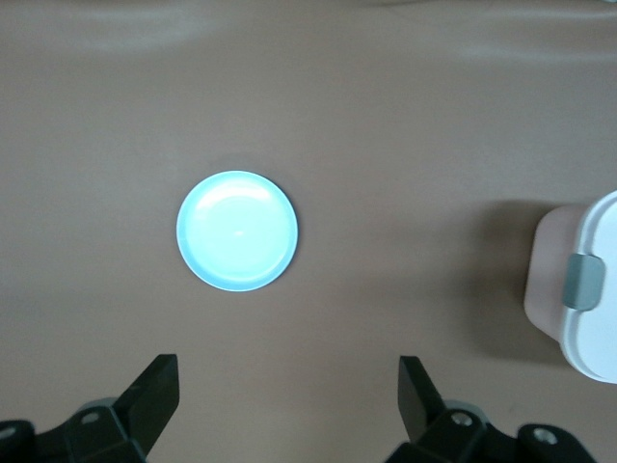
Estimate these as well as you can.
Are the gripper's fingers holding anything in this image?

No, they are empty.

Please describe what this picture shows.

The picture shows a round, pale blue dish and part of a white lidded container with a grey-green clasp on a plain greyish-beige surface, with two black gripper fingers visible at the bottom.

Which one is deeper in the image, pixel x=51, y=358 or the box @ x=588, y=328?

Pixel x=51, y=358

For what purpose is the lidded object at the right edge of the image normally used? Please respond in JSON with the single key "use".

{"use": "storing items"}

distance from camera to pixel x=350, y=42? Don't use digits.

Fifty-seven centimetres

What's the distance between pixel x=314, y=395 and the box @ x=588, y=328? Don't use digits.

Forty centimetres

